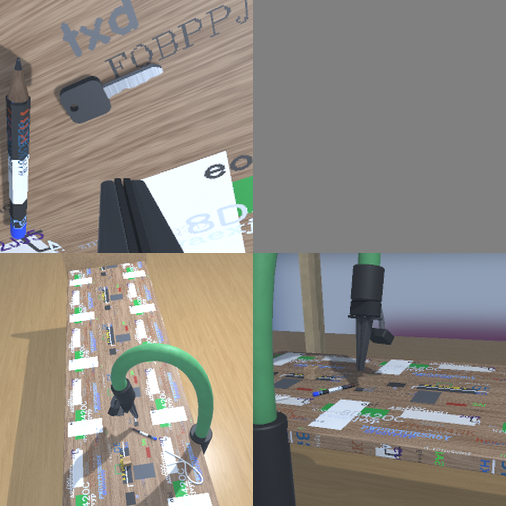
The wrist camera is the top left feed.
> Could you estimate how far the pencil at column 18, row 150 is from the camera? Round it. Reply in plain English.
Around 13 centimetres.
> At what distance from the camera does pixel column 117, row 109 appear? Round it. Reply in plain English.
It's about 14 centimetres away.
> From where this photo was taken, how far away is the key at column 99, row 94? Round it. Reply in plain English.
Looks like 12 centimetres.
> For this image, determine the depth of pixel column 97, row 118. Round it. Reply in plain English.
Somewhere near 14 centimetres.
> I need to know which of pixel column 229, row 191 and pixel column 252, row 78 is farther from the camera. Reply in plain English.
It would be pixel column 229, row 191.
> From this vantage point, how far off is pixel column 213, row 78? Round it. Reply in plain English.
The camera is 14 centimetres from pixel column 213, row 78.
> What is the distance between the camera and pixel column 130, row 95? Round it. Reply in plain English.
It's about 13 centimetres away.
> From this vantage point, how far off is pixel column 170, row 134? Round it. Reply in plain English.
Roughly 15 centimetres from the viewpoint.
